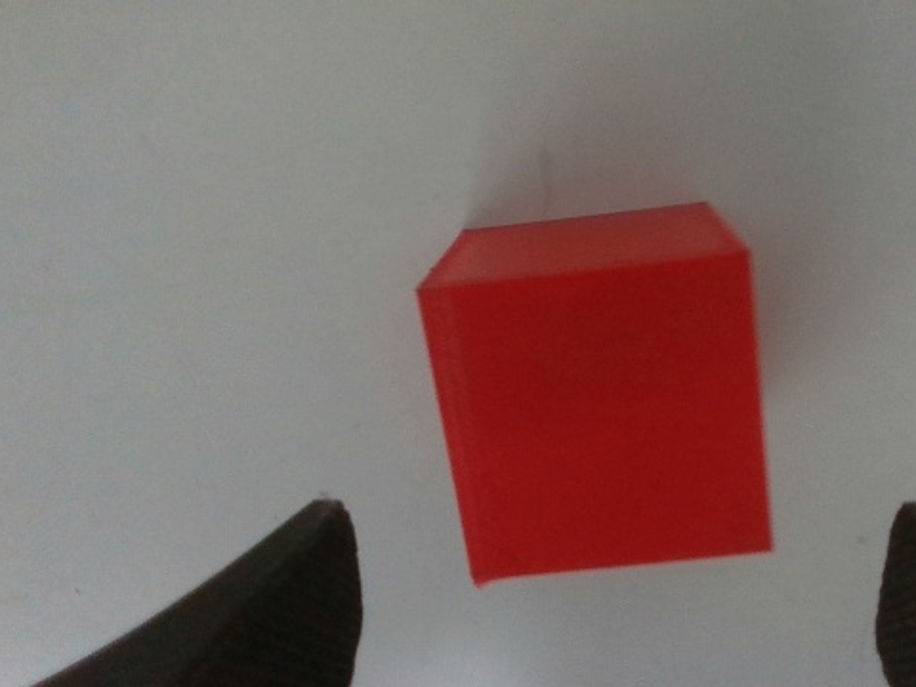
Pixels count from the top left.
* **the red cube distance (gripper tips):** 1.1 in.
